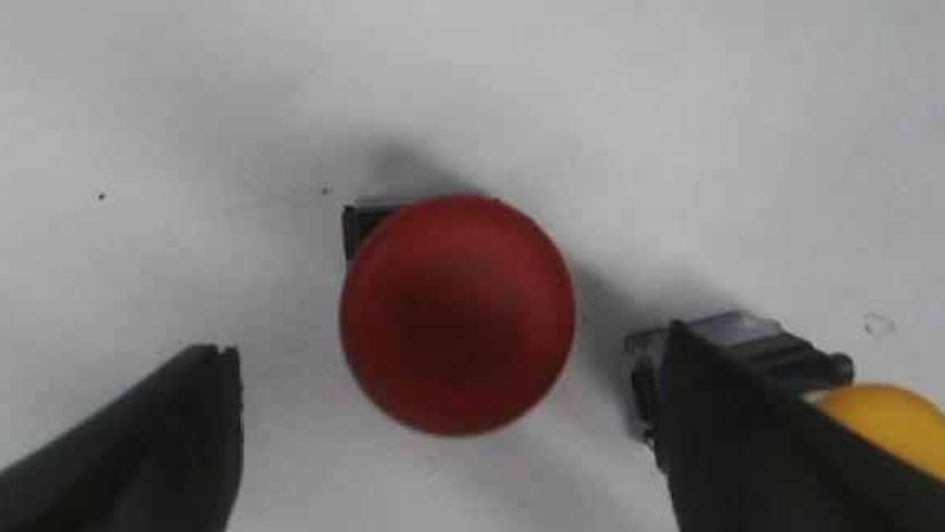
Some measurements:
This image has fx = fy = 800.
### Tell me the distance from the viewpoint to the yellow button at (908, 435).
5.4 inches

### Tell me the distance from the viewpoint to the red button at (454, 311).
5.0 inches

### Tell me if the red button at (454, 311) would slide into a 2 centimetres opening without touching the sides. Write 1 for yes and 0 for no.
0

